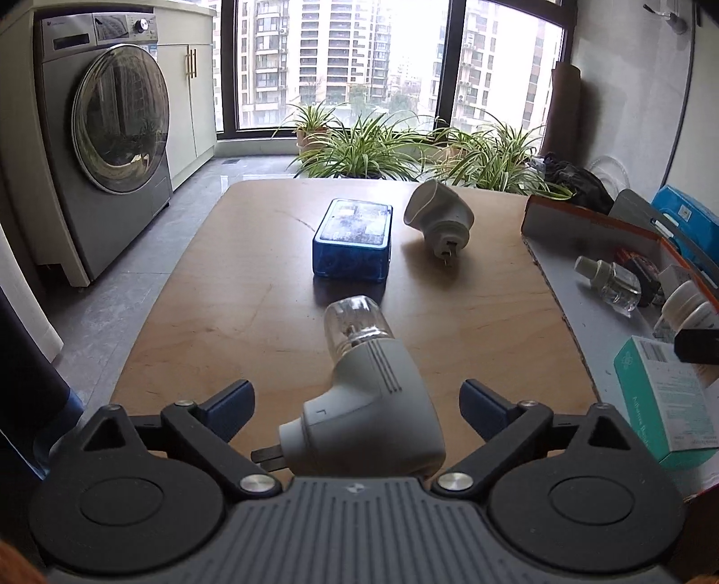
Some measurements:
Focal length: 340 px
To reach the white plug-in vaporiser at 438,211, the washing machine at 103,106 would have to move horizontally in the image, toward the right.
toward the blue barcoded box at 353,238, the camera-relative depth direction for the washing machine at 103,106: closer
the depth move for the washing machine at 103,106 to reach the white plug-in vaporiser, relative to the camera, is closer
